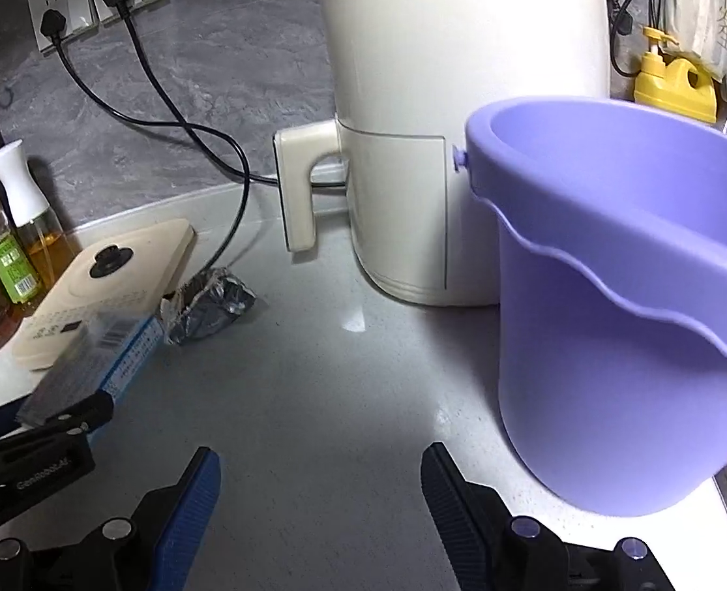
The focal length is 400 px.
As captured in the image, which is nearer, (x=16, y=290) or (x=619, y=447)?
(x=619, y=447)

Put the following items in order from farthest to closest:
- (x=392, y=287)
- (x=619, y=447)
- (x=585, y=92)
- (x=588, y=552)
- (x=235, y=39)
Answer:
(x=235, y=39), (x=392, y=287), (x=585, y=92), (x=619, y=447), (x=588, y=552)

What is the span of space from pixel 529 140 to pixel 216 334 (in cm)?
26.3

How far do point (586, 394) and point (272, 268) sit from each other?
1.029 ft

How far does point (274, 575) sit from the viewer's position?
15.7 centimetres

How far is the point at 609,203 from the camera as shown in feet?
0.262

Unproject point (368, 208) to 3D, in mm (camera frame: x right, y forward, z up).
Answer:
(4, 286, 63)

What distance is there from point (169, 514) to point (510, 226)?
118 millimetres

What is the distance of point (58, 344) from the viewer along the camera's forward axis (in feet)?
0.913

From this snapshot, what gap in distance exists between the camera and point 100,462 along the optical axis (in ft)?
0.690

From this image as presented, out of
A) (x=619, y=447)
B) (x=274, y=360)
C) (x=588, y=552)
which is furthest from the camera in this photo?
(x=274, y=360)

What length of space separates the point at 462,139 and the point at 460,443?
0.174 metres

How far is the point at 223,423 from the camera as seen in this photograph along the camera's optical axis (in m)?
0.235

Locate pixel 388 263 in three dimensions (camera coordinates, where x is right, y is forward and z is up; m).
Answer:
(0.018, 0.297, 0.023)

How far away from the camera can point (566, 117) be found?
0.615 ft

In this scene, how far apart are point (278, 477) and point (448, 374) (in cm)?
12.6

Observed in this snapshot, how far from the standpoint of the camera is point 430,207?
249 millimetres

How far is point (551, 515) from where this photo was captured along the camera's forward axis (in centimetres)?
16.9

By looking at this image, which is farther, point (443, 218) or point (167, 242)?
point (167, 242)

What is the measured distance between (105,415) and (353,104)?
0.241 m

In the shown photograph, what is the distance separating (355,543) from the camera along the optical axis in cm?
17.0

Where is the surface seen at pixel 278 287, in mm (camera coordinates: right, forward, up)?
(-76, 353, 7)

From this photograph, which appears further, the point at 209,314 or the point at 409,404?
the point at 209,314
